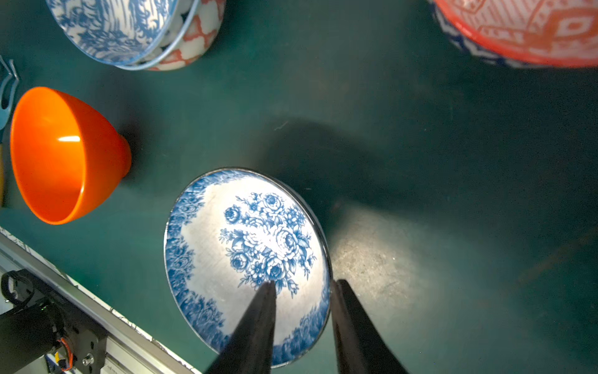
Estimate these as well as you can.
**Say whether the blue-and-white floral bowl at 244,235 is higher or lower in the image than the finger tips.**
Higher.

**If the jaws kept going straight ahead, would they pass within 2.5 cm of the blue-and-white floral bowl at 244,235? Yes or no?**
No.

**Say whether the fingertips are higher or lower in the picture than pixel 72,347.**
Higher.

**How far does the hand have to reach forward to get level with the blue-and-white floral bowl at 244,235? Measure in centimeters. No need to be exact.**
6

